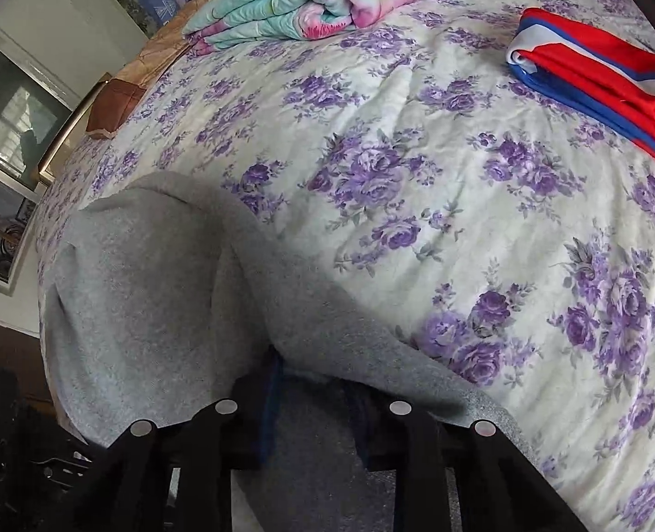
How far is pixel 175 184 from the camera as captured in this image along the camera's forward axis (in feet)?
0.51

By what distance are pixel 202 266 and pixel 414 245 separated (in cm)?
10.4

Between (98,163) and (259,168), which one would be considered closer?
(259,168)

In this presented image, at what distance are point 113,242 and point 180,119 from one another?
0.720 ft

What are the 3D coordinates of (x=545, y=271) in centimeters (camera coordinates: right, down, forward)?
(10.0, 0.1, 10.3)

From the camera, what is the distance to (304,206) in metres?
0.16

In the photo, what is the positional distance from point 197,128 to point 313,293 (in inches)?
9.41

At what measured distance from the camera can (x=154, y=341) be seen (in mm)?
120

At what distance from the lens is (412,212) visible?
5.42 inches

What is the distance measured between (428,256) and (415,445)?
3.43 inches

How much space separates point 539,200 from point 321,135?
140 mm

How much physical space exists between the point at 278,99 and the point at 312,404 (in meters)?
0.22

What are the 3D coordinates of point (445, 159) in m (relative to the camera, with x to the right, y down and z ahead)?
(0.066, -0.060, 0.142)

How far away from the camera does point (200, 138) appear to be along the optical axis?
23.4 centimetres

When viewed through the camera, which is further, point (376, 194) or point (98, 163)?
point (98, 163)

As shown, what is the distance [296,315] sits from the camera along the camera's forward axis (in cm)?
10.9

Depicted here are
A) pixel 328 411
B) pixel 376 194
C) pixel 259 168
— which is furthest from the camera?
pixel 259 168

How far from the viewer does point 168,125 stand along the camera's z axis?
28.7 cm

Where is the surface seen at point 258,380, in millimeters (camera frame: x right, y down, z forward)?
(-23, 39, 88)

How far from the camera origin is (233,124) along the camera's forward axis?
0.694 feet

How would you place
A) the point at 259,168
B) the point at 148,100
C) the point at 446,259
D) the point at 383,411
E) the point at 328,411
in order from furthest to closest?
the point at 148,100 > the point at 259,168 > the point at 446,259 > the point at 328,411 > the point at 383,411

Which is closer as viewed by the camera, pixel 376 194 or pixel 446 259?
pixel 446 259

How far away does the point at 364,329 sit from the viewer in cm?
10.3
